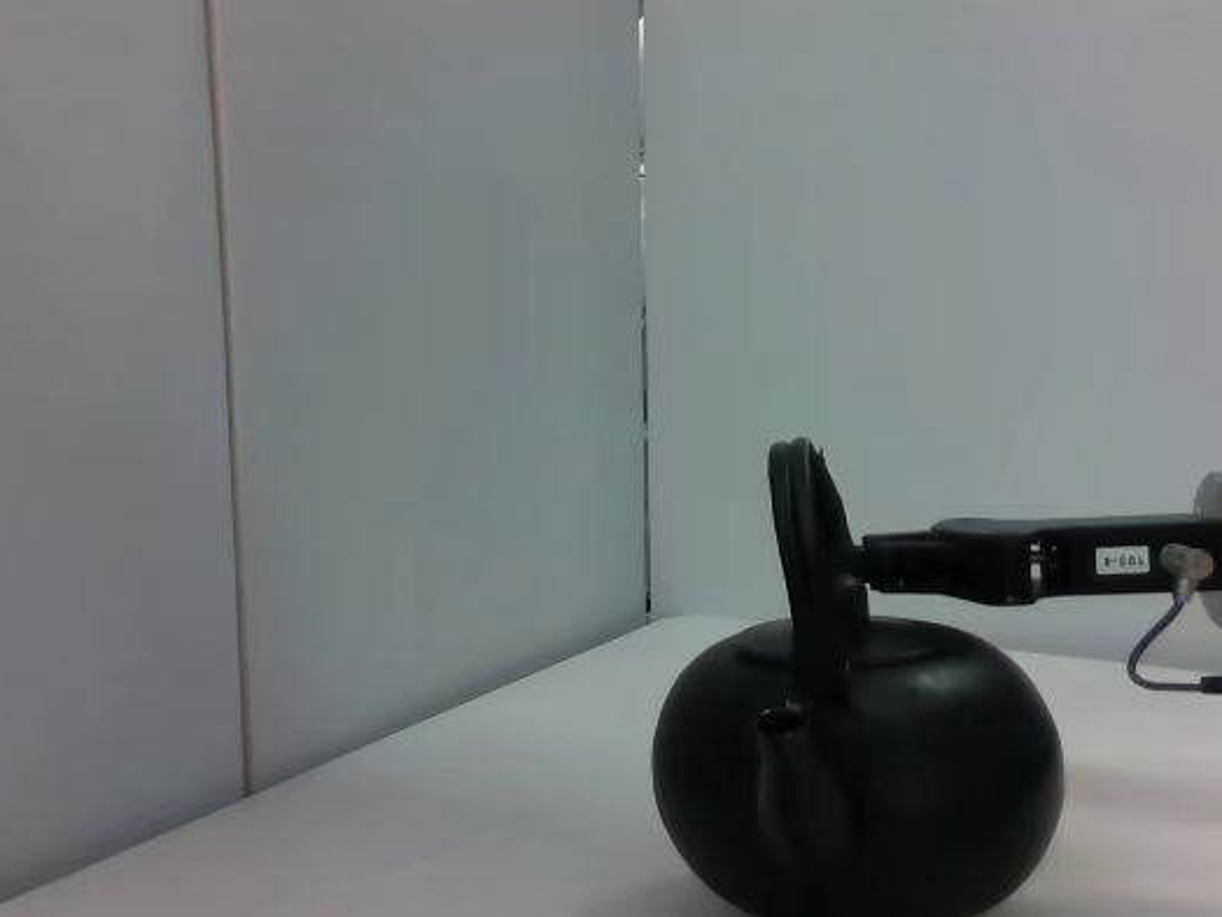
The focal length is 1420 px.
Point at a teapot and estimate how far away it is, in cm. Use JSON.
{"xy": [885, 801], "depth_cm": 41.3}
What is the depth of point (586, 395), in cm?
90.6
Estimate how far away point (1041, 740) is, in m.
0.435
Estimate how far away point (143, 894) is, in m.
0.549
